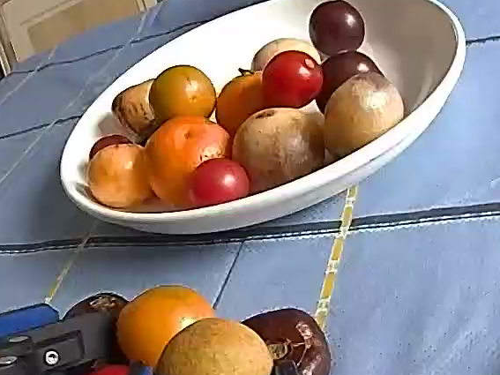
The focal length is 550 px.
[request] If the robot picked up the dark maroon round fruit near (335, 27), which horizontal direction would it need to carry it to reach the white bowl near (414, 43)?
[reply] right
[request] Looking at the picture, would you say the red fruit near (291, 78) is left or right of the white bowl near (414, 43)?
[reply] left
[request] if the fingers only open to 5cm, is the red fruit near (291, 78) too wide for them? Answer yes or no.
[reply] no
